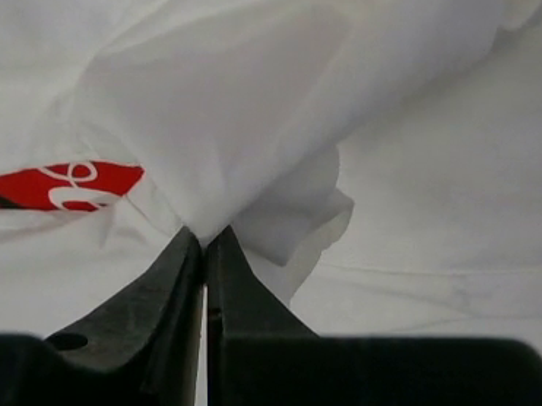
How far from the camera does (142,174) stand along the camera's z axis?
0.263 metres

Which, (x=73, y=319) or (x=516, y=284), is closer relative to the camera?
(x=516, y=284)

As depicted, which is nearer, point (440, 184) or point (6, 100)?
point (440, 184)

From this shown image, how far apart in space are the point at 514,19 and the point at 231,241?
0.440ft

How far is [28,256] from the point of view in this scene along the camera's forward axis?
0.299 meters

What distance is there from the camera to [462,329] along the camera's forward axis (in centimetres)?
25.4

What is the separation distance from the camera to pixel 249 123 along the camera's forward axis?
0.167m

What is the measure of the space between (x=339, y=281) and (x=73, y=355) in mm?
194

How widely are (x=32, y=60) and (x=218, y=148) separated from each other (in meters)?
0.139

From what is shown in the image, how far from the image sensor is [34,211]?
291mm

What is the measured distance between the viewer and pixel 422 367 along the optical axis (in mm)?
34

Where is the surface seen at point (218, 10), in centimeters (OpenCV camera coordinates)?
(-2.0, -7.2, 21.1)

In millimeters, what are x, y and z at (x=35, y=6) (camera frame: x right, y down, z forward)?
(-102, -85, 237)

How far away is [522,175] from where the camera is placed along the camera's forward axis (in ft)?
0.711

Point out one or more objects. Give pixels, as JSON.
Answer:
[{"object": "fabric", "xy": [231, 66]}]

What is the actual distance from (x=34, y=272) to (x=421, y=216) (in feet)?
0.663

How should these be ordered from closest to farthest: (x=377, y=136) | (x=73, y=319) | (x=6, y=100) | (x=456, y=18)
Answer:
1. (x=456, y=18)
2. (x=377, y=136)
3. (x=6, y=100)
4. (x=73, y=319)

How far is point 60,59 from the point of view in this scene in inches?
9.73
